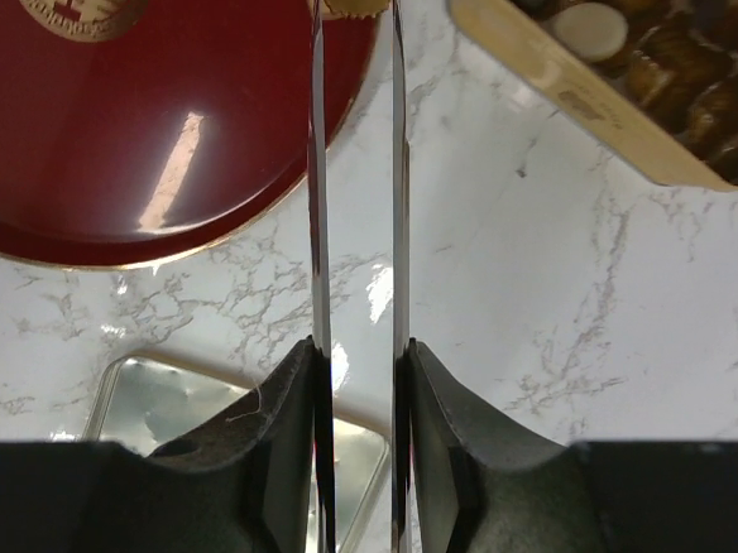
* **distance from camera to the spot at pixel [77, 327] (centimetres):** 29
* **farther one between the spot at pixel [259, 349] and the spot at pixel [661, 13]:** spot at pixel [259, 349]
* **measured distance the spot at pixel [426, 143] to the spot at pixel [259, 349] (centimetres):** 16
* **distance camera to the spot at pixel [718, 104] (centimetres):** 27
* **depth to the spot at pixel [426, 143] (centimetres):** 28
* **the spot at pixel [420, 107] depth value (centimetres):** 28
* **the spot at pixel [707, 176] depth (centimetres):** 24
